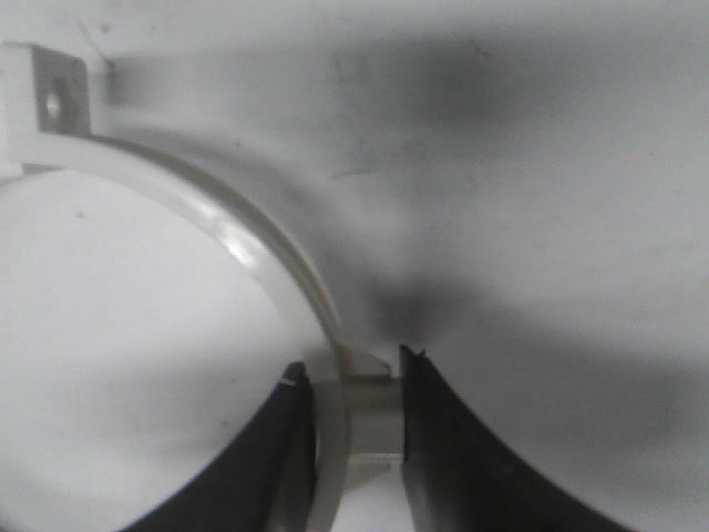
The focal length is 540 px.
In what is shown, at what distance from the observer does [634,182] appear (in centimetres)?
12.9

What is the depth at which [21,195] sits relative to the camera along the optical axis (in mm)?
130

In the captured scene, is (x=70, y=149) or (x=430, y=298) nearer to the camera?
(x=70, y=149)

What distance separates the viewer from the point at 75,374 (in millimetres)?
138

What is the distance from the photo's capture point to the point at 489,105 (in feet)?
0.41

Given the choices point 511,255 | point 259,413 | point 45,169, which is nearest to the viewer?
point 259,413

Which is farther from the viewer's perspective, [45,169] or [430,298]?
[430,298]

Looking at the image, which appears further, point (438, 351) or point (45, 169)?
point (438, 351)

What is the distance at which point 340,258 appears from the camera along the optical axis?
0.13 metres

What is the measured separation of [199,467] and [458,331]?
76 millimetres

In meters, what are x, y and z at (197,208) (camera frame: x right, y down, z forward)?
(-0.027, -0.008, 0.097)

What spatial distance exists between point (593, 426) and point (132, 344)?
4.68 inches

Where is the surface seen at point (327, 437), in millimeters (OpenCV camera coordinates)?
(-4, 34, 103)

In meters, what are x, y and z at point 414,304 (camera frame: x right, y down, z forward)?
(0.016, 0.013, 0.135)

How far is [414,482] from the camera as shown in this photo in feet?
0.32

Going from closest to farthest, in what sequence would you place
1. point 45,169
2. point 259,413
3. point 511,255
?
1. point 259,413
2. point 45,169
3. point 511,255

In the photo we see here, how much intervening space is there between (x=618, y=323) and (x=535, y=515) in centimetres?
8.7

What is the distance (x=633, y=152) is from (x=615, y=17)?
30mm

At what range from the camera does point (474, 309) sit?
135 mm

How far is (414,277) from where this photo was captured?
13.4 cm

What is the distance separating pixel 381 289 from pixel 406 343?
0.59 inches

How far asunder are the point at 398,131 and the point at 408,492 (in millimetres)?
78

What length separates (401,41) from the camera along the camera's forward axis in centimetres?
12.4
